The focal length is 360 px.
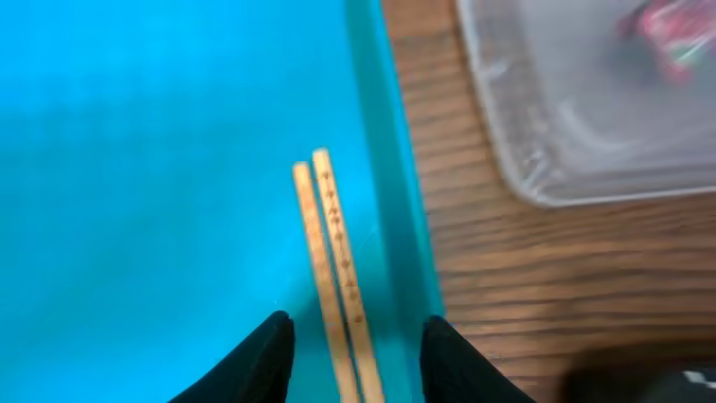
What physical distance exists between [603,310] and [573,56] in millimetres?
122

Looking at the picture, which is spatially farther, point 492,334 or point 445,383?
point 492,334

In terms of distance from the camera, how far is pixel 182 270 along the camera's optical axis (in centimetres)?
15.2

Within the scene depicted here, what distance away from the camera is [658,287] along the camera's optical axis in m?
0.16

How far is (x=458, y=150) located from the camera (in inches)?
6.65

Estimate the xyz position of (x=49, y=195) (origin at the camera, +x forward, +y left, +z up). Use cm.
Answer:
(15.8, 13.6, 0.3)

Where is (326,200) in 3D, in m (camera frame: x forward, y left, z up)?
(0.159, 0.014, 0.000)

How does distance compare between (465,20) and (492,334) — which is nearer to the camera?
(492,334)

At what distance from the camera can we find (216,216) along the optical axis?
15.7cm

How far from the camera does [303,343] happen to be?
0.15m

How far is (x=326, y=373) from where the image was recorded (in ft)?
0.47

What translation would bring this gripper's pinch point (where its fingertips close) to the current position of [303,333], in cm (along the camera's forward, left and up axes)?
(5.2, 2.1, -1.9)

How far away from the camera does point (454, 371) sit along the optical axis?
67 mm

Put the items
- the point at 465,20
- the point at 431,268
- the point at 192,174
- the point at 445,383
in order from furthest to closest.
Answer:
the point at 465,20 > the point at 192,174 > the point at 431,268 > the point at 445,383

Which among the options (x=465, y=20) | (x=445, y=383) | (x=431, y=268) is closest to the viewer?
(x=445, y=383)

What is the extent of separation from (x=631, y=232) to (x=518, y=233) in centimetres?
5.2

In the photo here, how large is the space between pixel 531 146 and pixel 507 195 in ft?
0.09

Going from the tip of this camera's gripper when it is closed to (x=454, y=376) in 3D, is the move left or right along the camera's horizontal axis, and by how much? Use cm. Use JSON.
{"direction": "right", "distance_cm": 1.9}

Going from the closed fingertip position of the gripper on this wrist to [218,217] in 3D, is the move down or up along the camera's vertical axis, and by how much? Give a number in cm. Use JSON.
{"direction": "up", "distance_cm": 2.7}

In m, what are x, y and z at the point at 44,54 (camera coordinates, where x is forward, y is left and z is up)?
(0.174, 0.152, 0.071)

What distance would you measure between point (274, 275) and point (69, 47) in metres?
0.15

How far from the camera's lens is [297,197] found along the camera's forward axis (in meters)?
0.16

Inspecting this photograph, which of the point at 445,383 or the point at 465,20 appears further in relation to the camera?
the point at 465,20

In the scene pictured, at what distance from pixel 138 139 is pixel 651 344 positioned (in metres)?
0.24

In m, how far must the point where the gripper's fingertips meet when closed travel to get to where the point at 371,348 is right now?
0.06

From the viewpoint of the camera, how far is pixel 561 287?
0.15 meters

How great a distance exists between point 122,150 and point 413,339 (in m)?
0.15
